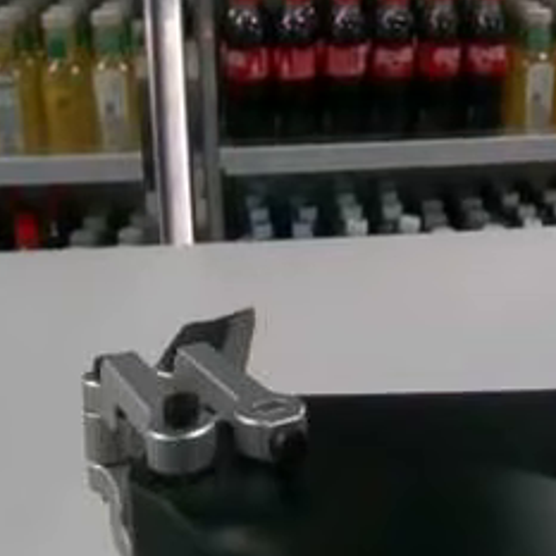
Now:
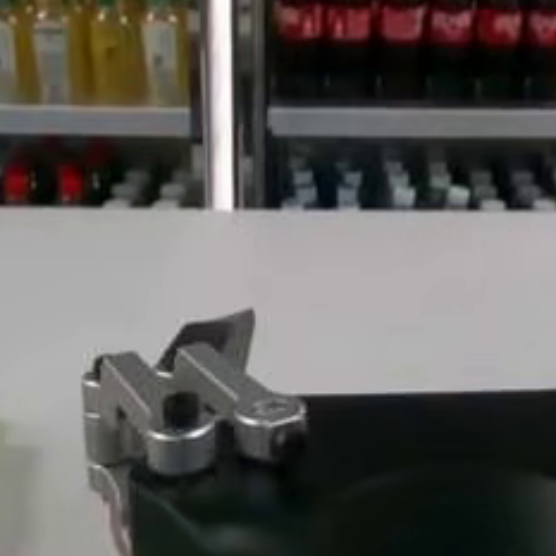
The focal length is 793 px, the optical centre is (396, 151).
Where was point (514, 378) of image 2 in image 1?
[438, 382]
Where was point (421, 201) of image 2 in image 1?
[374, 232]
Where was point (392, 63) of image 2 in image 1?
[339, 99]
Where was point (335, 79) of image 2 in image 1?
[284, 118]
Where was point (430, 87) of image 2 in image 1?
[377, 120]
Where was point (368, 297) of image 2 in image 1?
[306, 318]
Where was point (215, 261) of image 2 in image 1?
[163, 293]
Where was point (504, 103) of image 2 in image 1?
[449, 133]
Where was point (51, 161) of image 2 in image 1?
[8, 211]
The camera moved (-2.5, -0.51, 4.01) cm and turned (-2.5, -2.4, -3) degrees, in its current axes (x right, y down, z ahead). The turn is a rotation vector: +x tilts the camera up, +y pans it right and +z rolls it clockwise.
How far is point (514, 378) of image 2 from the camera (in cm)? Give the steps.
Same point in image 1: (438, 382)
Lens distortion: small
Corrected for the turn = (438, 382) rotated by (2.5, 2.4, 3) degrees = (460, 348)
Parallax in x = 460 - 514 = -54 px
Pixels from centre = 460 - 396 = 64 px
Depth = (focal length · move right - pixels from centre · move ahead) / parallax = (793 · (-2.5) - 64 · 4.01) / (-54) = (-1982.5 - 256.64) / (-54) = -2239.14 / (-54) = 41.5 cm
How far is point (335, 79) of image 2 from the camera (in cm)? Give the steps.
Same point in image 1: (284, 118)
Lens distortion: small
Corrected for the turn = (284, 118) rotated by (2.5, 2.4, 3) degrees = (320, 79)
Parallax in x = 320 - 335 = -15 px
Pixels from centre = 320 - 396 = -76 px
Depth = (focal length · move right - pixels from centre · move ahead) / parallax = (793 · (-2.5) - (-76) · 4.01) / (-15) = (-1982.5 - (-304.76)) / (-15) = -1677.74 / (-15) = 111.8 cm
